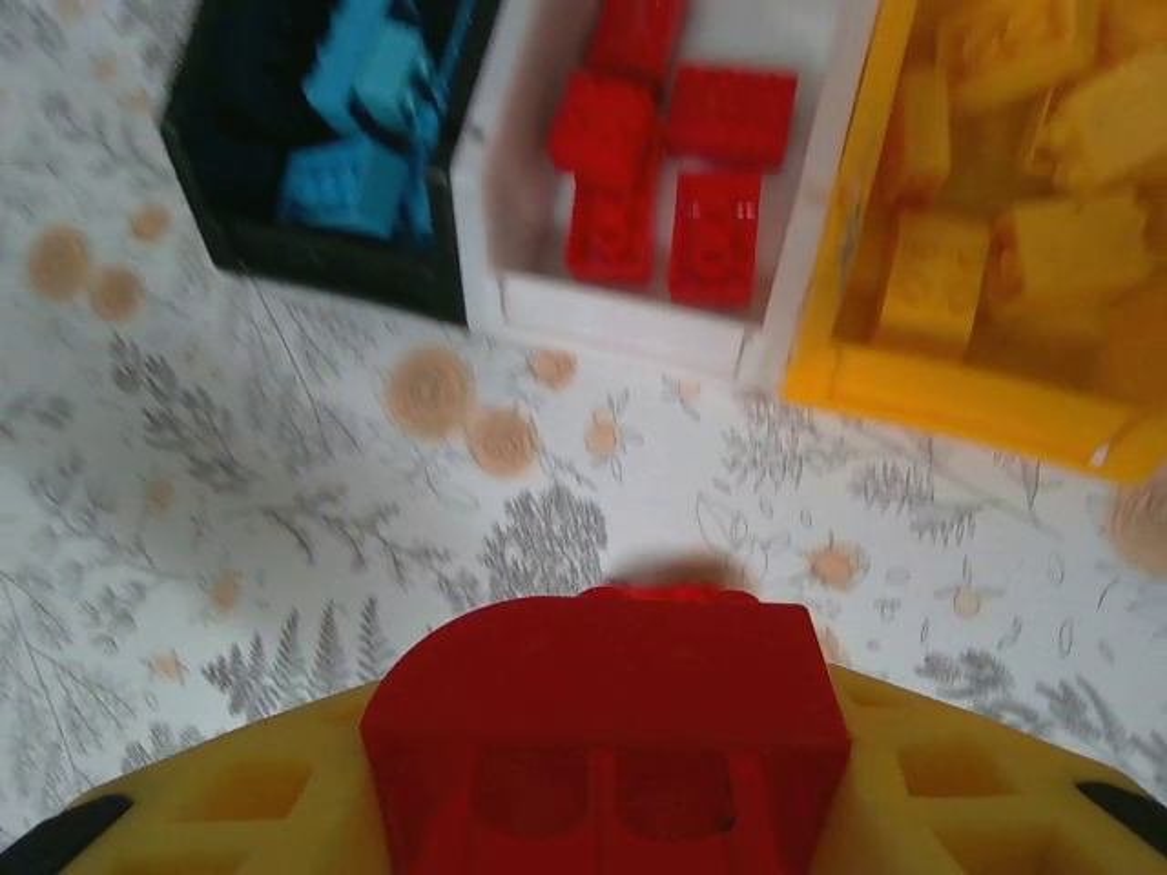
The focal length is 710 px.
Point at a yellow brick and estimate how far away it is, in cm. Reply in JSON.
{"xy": [941, 247], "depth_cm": 25.6}
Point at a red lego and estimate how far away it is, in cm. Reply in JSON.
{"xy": [715, 228], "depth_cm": 27.5}
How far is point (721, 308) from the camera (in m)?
0.276
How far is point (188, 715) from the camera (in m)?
0.317
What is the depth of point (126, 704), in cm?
32.3
